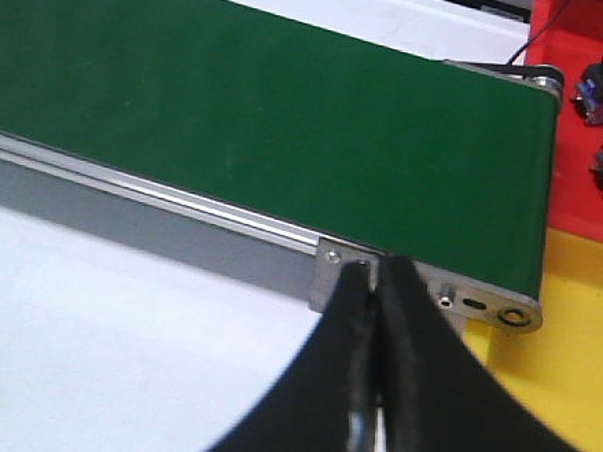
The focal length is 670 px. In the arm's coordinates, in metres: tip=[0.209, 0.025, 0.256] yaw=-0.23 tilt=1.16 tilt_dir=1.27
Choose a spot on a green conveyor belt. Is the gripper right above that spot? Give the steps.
Green conveyor belt: at (379, 147)
Spot straight below the gripper: below the picture
Error right in the picture ≈ 0.026 m
Error up in the picture ≈ 0.198 m
Picture right, in the arm's axes = (cos(yaw), sin(yaw)) = (cos(-0.23), sin(-0.23)) = (0.974, -0.228)
Picture up, in the arm's axes = (-sin(yaw), cos(yaw)) = (0.228, 0.974)
Move = error right × picture right + error up × picture up = 0.026 × (0.974, -0.228) + 0.198 × (0.228, 0.974) = (0.070, 0.187) m
Goal = tip + move = (0.209, 0.025) + (0.070, 0.187) = (0.279, 0.212) m
Length of the move = √(0.070² + 0.187²) = 0.200 m
Lined up (within 0.02 m)? 0.200 ≥ 0.02, so no
